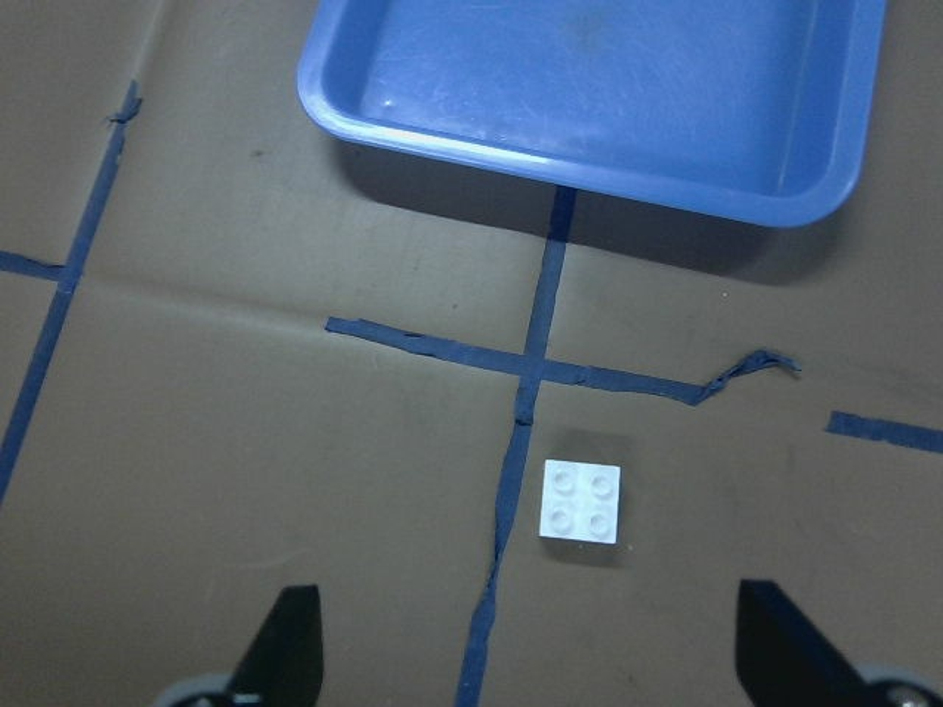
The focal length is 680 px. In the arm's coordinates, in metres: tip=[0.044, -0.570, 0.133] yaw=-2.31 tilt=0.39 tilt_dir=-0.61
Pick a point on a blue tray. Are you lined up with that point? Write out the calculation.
Blue tray: pixel (709, 106)
Where the gripper would land: (523, 581)
Error right in the image ≈ 0.102 m
Error up in the image ≈ 0.226 m
Image right, in the arm's axes = (cos(yaw), sin(yaw)) = (cos(-2.31), sin(-2.31)) = (-0.674, -0.739)
Image up, in the arm's axes = (-sin(yaw), cos(yaw)) = (0.739, -0.674)
Move = error right × image right + error up × image up = 0.102 × (-0.674, -0.739) + 0.226 × (0.739, -0.674) = (0.098, -0.228) m
Goal = tip + move = (0.044, -0.570) + (0.098, -0.228) = (0.142, -0.798) m
Length of the move = √(0.098² + (-0.228)²) = 0.248 m
Lined up (within 0.02 m)? 0.248 ≥ 0.02, so no
